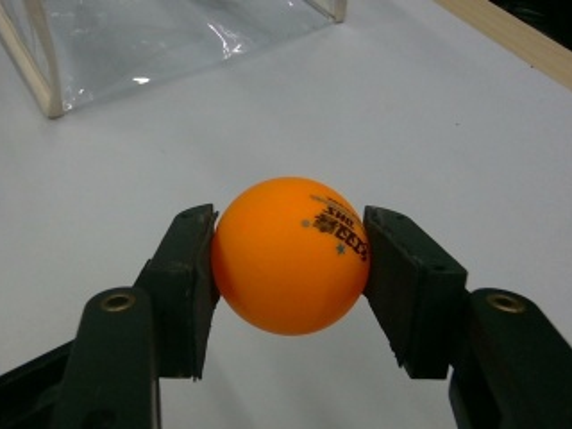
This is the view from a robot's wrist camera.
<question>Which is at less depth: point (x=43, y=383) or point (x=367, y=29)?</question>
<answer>I'd say point (x=43, y=383).</answer>
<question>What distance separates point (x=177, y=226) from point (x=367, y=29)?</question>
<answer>The distance is about 30.6 cm.</answer>
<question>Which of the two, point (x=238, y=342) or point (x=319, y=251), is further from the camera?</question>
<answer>Point (x=238, y=342) is deeper.</answer>
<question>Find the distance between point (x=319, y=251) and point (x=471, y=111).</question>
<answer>Roughly 25.5 cm in a straight line.</answer>
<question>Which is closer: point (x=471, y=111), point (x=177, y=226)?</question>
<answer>The nearer one is point (x=177, y=226).</answer>
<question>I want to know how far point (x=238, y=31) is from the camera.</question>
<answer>Its depth is about 30.8 cm.</answer>
